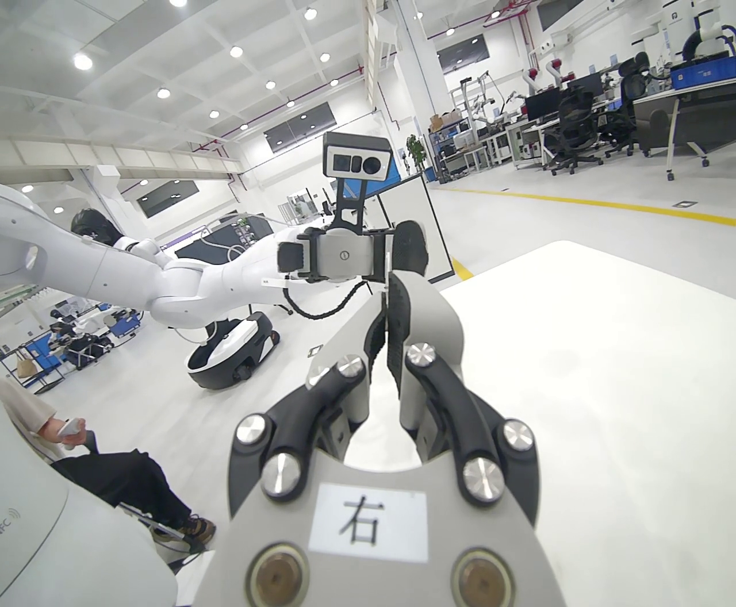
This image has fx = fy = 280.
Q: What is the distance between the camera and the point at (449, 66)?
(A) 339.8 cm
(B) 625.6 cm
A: B
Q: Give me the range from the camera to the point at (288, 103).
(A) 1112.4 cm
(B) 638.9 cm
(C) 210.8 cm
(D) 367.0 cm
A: B
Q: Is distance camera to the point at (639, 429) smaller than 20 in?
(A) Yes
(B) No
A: A
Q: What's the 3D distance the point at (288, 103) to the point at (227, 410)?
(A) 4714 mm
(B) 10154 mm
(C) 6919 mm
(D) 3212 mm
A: C
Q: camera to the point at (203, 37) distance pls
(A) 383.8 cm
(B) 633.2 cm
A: A
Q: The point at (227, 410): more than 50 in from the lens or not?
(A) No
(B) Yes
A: B
